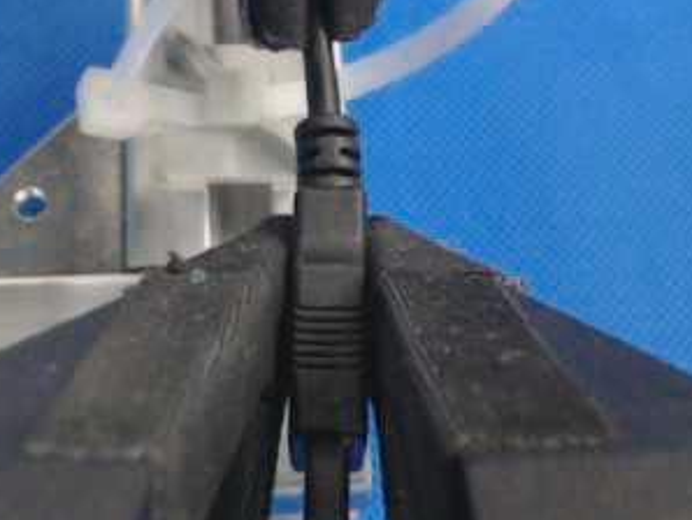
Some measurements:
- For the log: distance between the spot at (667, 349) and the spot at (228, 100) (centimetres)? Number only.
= 7
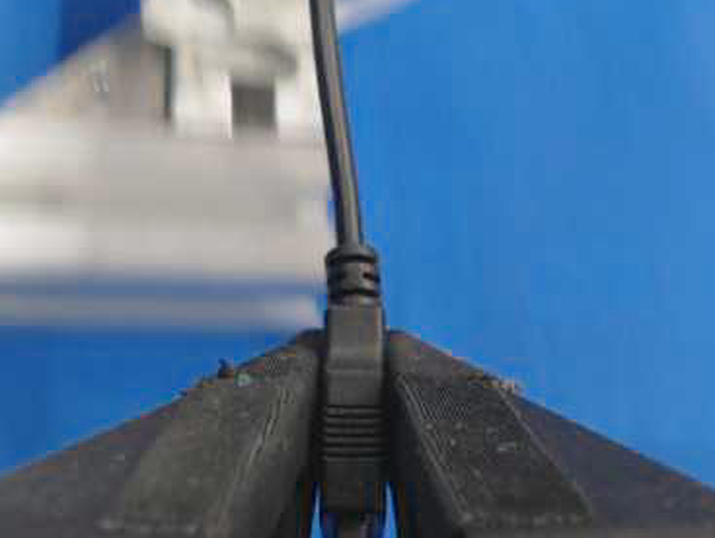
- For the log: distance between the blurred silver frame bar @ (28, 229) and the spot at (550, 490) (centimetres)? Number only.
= 14
